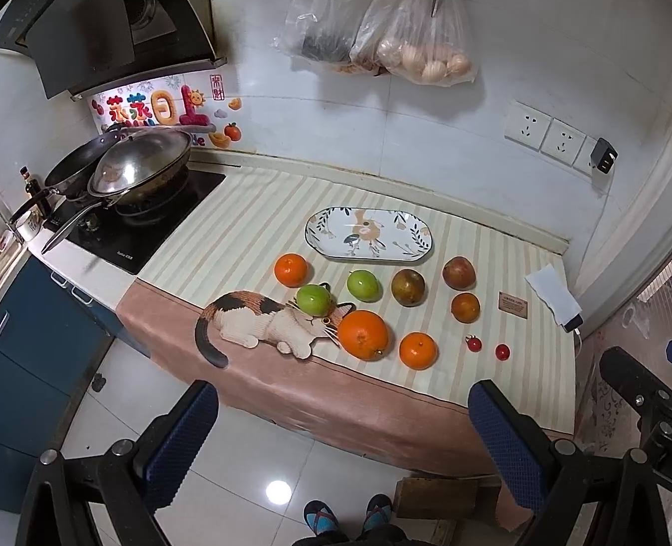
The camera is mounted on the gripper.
Is the empty oval patterned plate less than 80 centimeters from the camera? Yes or no?
Yes

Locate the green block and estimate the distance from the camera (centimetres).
I can't spot any green block.

If I'm looking through this camera, how far away is the point at (274, 260)? [centimetres] Use a full sentence.
The range from the camera to the point at (274, 260) is 63.0 centimeters.

Report the depth value at the point at (435, 460). [centimetres] Use a full sentence.
In camera coordinates, the point at (435, 460) has a depth of 44.7 centimeters.

